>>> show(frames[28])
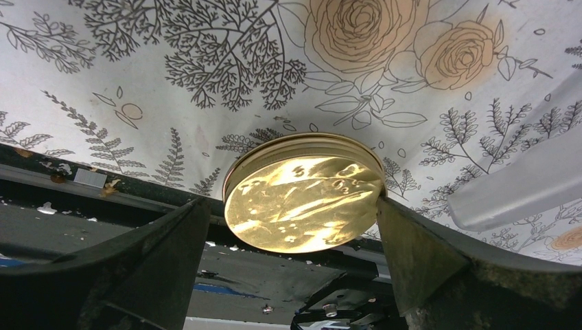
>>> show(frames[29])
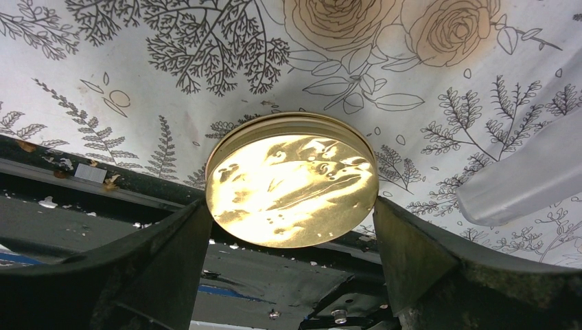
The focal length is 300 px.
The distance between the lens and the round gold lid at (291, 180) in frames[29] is 12.7 cm.
